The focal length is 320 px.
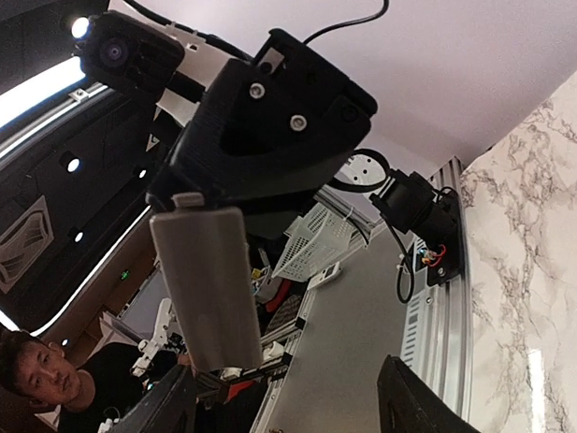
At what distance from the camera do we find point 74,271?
3.246 metres

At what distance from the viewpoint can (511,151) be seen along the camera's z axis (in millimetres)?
454

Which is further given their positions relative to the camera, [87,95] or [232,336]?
[87,95]

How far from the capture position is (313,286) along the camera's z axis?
882 mm

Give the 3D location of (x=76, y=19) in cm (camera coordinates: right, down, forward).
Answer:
(-159.7, -149.8, 175.0)

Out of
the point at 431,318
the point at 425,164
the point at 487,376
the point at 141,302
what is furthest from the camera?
the point at 141,302

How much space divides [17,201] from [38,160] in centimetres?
42.9

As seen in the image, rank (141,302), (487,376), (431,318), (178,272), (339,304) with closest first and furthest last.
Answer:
(178,272), (487,376), (431,318), (339,304), (141,302)

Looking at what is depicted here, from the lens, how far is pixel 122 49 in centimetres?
12.8

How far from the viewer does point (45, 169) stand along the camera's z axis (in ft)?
7.780

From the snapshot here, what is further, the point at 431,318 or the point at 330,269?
the point at 330,269

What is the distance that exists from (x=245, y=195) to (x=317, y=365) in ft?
2.043

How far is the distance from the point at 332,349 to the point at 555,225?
466 millimetres

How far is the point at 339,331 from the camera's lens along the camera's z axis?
2.077 ft

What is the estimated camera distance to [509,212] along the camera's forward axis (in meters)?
0.391

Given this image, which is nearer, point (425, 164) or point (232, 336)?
point (232, 336)

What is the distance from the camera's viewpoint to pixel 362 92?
0.138m

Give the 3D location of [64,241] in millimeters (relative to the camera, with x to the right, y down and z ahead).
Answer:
(-2661, 302, 3201)

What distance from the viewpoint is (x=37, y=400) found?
586mm

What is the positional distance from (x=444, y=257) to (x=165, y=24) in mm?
469

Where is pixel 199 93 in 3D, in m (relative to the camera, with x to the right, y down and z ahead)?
(-0.046, -0.064, 0.156)

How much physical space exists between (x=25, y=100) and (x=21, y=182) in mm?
2558

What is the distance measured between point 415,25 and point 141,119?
369.1cm
